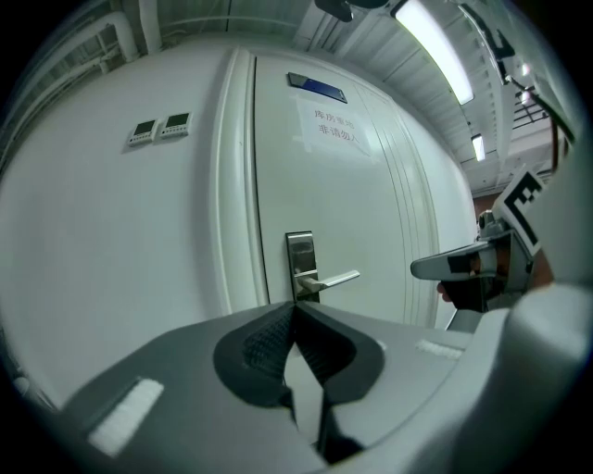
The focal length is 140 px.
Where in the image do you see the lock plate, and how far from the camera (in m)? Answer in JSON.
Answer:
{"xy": [298, 260], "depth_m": 0.321}

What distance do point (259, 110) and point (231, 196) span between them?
0.963 feet

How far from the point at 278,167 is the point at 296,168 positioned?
4.7cm

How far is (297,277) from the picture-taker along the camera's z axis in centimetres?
31.6

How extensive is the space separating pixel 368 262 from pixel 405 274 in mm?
246

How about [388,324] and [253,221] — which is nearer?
[388,324]

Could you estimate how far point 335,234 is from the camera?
0.369 m

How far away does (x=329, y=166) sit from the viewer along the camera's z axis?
38.2 centimetres

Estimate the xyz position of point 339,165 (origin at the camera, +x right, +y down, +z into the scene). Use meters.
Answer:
(0.137, -0.224, 0.396)

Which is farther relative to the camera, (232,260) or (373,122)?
(373,122)

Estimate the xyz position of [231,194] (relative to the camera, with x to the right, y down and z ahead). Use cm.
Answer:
(-13.7, -9.1, 27.8)

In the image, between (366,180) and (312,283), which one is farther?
(366,180)

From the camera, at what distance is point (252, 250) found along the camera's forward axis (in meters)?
0.296

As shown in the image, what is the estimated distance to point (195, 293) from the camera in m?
0.249

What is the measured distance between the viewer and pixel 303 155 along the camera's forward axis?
356mm

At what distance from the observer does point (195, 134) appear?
0.865 feet

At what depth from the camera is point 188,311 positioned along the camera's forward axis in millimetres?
238

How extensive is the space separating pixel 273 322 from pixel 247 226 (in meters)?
0.249
